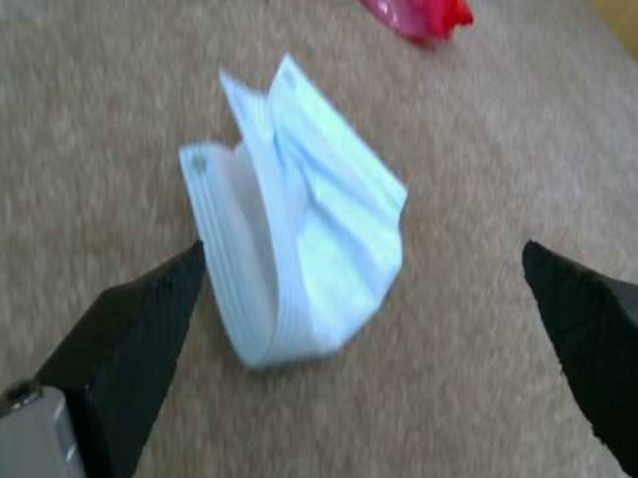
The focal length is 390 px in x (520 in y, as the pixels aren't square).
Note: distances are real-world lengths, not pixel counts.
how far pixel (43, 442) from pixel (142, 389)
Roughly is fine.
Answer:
The segment joining pixel (43, 442) and pixel (142, 389) has a length of 0.02 m.
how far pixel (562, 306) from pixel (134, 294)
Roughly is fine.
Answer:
The segment joining pixel (562, 306) and pixel (134, 294) has a length of 0.11 m.
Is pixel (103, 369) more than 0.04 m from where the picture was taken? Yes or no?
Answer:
yes
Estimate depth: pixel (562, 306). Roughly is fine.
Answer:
In camera coordinates, pixel (562, 306) has a depth of 0.10 m.
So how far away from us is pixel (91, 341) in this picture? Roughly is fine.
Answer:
In this image, the depth of pixel (91, 341) is roughly 0.08 m.
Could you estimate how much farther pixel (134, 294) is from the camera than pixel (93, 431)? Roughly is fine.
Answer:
The range offset of pixel (134, 294) beyond pixel (93, 431) is 0.02 m.
